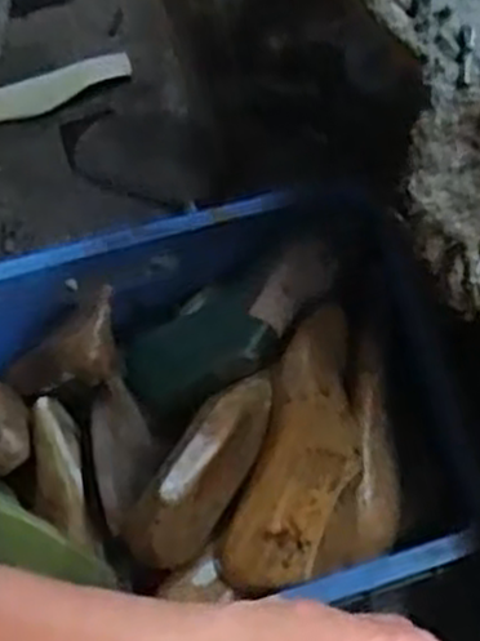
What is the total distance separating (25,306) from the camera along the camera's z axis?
90.3 centimetres

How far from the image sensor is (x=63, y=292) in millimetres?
906

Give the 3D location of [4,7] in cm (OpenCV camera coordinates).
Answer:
(-21.6, -29.0, 91.6)

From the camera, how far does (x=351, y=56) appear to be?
1133 mm

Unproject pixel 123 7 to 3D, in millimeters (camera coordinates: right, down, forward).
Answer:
(-164, -440, 1374)

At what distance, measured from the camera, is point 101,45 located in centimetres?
139.2

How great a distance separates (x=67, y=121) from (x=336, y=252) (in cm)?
55.9

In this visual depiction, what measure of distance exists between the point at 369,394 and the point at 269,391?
3.65 inches

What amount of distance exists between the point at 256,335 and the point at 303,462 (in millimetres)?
123

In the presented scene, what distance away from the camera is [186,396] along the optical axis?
85.8 centimetres

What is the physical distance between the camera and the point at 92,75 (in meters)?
1.302

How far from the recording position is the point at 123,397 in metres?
0.859

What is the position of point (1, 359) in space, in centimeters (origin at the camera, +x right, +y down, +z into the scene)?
(-21.5, 3.3, 94.0)

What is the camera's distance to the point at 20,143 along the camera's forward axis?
4.207 ft

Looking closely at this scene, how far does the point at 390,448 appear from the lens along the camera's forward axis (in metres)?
0.843
